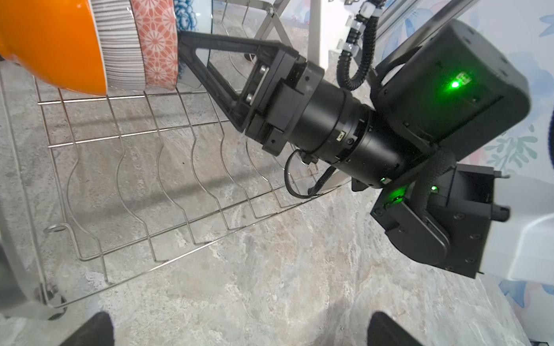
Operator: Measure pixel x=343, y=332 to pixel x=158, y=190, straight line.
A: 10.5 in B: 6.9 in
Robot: A: 10.5 in
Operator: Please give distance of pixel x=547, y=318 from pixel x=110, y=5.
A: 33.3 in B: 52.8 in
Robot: A: 33.3 in
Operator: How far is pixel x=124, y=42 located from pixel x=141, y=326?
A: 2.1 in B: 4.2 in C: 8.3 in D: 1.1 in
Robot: C: 8.3 in
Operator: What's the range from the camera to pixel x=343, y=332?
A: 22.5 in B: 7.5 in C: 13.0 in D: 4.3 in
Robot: C: 13.0 in
